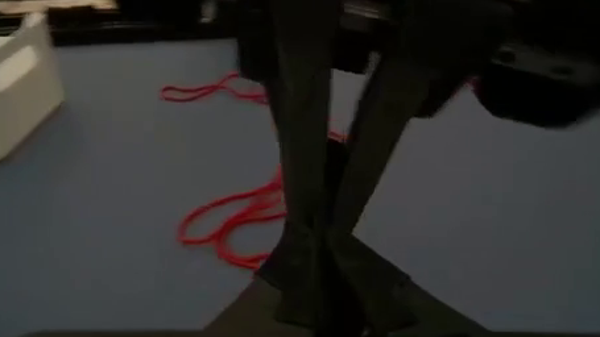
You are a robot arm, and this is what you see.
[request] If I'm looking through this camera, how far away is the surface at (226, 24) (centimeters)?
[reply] 51.9 centimeters
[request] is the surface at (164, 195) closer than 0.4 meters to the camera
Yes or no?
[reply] Yes
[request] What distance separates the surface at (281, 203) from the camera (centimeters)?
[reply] 29.9 centimeters
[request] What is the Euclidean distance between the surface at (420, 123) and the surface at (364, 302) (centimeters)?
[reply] 32.7 centimeters
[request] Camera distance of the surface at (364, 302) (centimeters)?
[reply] 6.9 centimeters
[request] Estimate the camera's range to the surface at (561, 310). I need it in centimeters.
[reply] 23.5 centimeters
